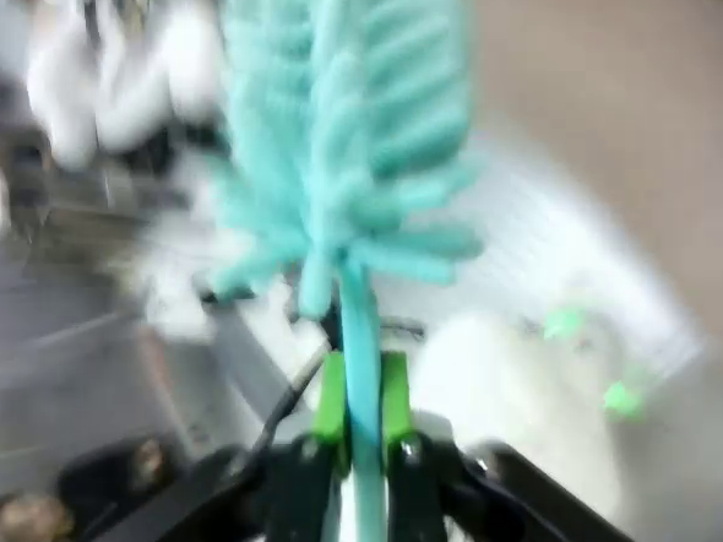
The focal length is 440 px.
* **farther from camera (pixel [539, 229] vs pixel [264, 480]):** pixel [539, 229]
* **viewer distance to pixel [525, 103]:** 55.9 centimetres
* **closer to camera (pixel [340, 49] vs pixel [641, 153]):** pixel [340, 49]
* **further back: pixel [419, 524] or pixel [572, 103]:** pixel [572, 103]
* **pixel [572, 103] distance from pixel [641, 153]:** 11.5 centimetres
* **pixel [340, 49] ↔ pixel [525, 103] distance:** 55.1 centimetres
